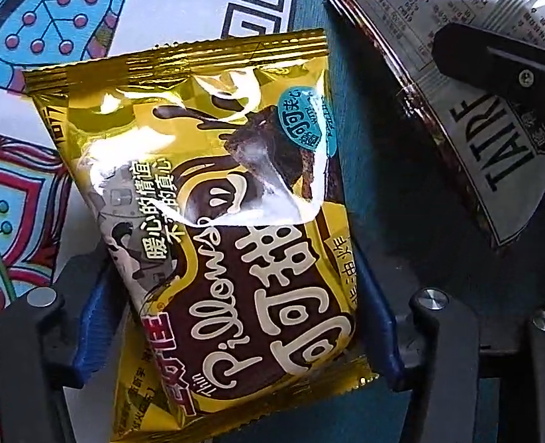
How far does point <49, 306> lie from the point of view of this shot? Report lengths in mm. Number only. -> 75
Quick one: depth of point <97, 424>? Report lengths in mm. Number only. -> 119
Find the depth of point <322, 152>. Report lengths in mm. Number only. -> 93
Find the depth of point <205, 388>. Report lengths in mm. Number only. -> 89
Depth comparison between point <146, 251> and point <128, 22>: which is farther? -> point <128, 22>
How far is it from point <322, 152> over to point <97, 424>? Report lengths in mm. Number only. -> 115
